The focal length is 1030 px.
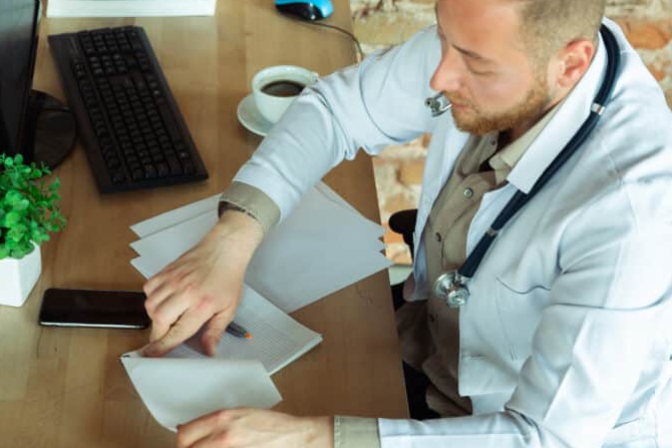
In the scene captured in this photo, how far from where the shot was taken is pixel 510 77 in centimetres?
125

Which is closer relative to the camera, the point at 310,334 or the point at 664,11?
the point at 310,334

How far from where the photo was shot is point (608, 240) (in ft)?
3.85

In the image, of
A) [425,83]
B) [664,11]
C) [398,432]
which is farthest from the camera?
[664,11]

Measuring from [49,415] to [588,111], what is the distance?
75 cm

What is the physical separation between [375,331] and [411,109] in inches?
15.3

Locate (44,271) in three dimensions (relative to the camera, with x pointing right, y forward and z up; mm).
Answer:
(-394, 1394, -64)

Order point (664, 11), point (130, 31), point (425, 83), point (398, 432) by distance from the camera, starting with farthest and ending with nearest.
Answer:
point (664, 11) > point (130, 31) > point (425, 83) > point (398, 432)

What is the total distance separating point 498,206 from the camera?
1341 millimetres

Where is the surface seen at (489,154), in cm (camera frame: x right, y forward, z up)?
(21, 143, 10)

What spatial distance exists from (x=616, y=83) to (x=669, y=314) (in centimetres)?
31

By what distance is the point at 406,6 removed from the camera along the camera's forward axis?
2.27 metres

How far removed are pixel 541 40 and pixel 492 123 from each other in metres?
0.15

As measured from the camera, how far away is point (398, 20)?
229 cm

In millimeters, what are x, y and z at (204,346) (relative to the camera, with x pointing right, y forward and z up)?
(-166, 1296, -154)

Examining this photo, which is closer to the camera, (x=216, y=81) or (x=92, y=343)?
(x=92, y=343)

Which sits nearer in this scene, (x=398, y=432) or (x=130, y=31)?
(x=398, y=432)

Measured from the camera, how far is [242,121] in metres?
1.68

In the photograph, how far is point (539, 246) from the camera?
1.25 meters

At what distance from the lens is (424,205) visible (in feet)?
5.03

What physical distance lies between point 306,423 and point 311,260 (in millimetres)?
357

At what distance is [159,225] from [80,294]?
174 millimetres

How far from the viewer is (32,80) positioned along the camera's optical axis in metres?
1.67
